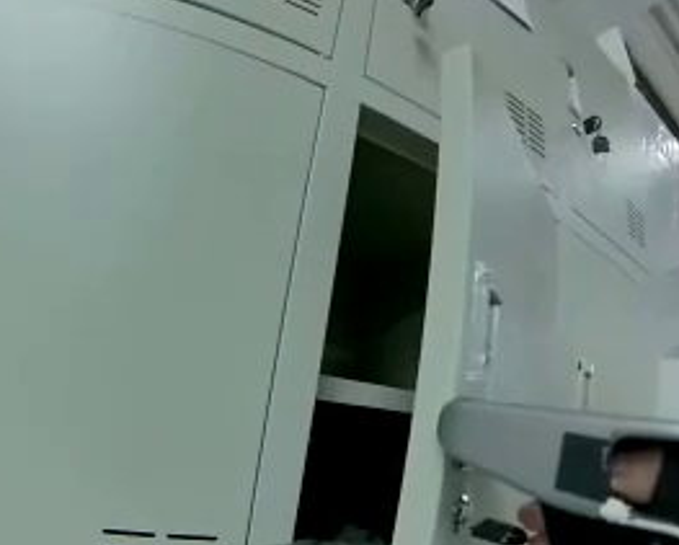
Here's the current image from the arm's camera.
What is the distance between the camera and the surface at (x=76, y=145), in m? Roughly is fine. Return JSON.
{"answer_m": 0.20}
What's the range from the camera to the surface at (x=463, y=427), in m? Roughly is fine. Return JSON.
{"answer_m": 0.14}
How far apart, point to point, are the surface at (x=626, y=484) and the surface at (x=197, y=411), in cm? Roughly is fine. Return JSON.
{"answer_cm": 20}
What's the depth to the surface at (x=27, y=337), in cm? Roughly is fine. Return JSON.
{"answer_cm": 17}
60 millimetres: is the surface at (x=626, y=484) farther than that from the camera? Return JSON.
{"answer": true}
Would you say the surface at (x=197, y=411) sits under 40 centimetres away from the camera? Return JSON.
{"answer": true}
